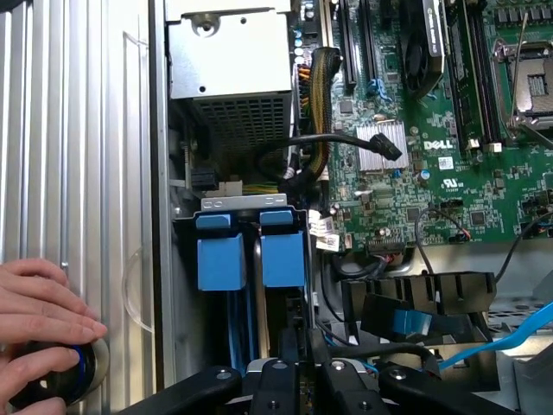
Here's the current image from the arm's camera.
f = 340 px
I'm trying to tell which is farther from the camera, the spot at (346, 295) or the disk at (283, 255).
That's the spot at (346, 295).
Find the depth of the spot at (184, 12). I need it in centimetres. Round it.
Maybe 18 cm.
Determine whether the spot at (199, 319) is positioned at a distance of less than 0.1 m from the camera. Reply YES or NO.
NO.
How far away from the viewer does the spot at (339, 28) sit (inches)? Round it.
Roughly 13 in from the viewpoint.
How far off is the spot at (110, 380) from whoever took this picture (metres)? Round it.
Roughly 0.32 m from the viewpoint.
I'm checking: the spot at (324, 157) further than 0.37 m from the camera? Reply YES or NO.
NO.
